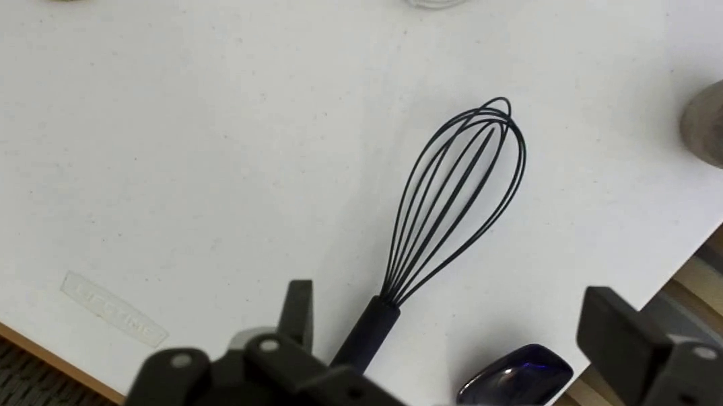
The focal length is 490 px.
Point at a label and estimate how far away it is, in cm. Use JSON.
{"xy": [88, 294], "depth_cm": 33.5}
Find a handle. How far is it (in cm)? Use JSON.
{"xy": [378, 318], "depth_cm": 33.1}
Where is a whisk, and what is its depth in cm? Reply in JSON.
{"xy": [438, 192], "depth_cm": 33.2}
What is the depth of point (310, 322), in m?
0.132
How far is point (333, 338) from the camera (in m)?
0.354
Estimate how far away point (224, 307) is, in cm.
34.3
